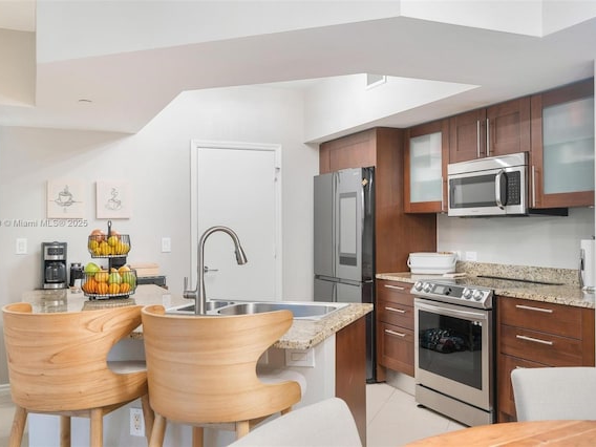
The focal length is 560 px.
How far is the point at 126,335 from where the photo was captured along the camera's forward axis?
7.33ft

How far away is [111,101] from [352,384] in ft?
7.77

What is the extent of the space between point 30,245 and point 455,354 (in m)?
3.38

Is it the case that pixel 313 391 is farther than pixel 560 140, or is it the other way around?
pixel 560 140

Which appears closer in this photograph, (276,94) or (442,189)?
(442,189)

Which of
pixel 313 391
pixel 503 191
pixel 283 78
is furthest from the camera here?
pixel 503 191

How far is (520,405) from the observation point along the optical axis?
1.70 meters

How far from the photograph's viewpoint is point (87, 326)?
2.12m

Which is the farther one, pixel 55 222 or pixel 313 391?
pixel 55 222

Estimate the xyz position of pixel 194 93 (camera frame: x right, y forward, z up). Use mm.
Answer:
(-947, 5129, 1186)

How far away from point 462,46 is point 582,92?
40.2 inches

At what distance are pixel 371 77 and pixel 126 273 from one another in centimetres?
254

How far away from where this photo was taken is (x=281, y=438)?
1174 mm

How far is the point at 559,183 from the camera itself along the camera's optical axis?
3402 millimetres

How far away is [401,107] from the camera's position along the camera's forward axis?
412cm

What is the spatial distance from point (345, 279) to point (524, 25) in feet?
9.16

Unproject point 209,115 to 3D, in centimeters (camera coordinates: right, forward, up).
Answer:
(-82, 517, 99)

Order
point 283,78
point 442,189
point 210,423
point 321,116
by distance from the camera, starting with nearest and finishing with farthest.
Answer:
point 210,423 < point 283,78 < point 442,189 < point 321,116

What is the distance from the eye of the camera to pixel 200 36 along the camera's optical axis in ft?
8.31

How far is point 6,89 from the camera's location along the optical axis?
12.4ft

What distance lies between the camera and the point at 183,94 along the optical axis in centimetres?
507

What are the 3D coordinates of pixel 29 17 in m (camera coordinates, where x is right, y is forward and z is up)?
(-1.77, 3.67, 1.36)

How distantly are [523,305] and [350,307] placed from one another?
1.25m
